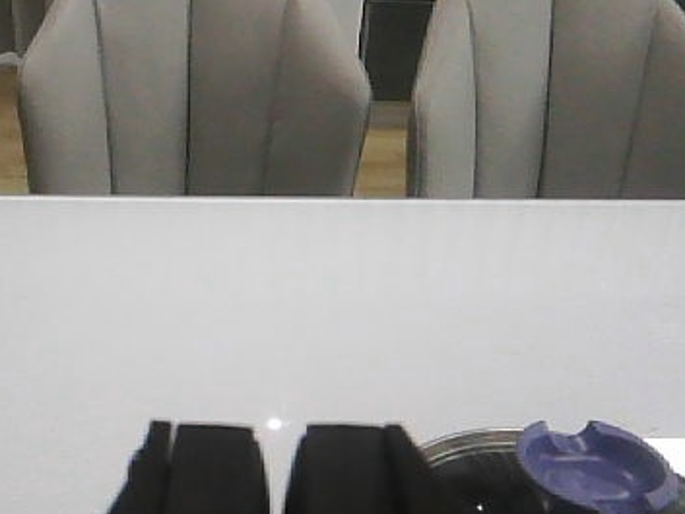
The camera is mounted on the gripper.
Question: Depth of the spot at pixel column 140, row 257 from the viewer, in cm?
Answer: Close to 80.4 cm.

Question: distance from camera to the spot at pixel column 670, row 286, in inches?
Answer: Somewhere near 33.1 in.

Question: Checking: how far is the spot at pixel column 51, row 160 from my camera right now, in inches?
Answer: Somewhere near 50.0 in.

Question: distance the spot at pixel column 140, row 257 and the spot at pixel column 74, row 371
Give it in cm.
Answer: Straight line: 18.1 cm.

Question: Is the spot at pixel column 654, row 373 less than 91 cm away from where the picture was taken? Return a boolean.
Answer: true

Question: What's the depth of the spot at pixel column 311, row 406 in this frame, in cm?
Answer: Maybe 63.1 cm.

